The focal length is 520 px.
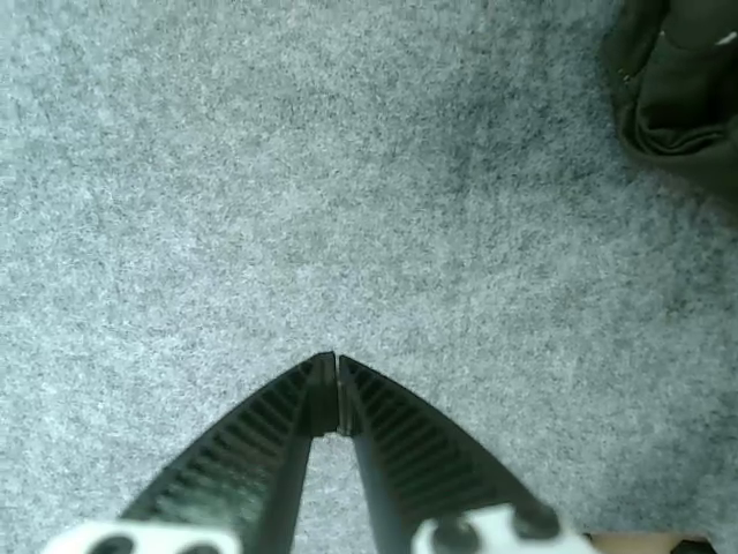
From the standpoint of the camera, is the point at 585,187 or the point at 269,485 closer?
the point at 269,485

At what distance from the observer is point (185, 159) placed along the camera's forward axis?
0.202m

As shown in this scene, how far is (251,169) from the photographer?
20.1 centimetres

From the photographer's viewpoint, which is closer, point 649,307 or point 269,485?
point 269,485

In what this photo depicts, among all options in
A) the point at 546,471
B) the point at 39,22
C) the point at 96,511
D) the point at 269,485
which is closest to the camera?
the point at 269,485

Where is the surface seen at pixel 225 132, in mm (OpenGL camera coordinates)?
(-54, 55, -198)

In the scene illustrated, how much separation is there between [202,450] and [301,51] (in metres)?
0.146

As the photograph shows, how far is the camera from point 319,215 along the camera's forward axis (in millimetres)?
204

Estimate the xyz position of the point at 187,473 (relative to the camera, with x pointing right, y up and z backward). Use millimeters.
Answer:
(-31, -33, -89)

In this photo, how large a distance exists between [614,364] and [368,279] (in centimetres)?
10.4

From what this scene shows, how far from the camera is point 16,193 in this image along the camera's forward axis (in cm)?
21.2

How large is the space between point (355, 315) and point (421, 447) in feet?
0.385

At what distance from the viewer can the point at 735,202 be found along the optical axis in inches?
7.13

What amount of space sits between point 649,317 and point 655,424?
4.6 cm

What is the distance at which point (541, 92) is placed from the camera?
0.185 m

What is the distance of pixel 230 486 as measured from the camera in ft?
0.284

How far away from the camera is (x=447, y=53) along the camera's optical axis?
0.184 m

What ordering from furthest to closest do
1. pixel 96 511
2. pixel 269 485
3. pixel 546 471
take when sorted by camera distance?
pixel 96 511 → pixel 546 471 → pixel 269 485

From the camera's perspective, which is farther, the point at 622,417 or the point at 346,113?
the point at 622,417

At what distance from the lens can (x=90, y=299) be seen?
0.222m

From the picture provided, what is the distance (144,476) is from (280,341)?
98mm

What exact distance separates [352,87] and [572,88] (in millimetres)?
78

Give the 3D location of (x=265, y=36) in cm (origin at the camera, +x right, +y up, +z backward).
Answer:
(-3.6, 8.6, -18.7)
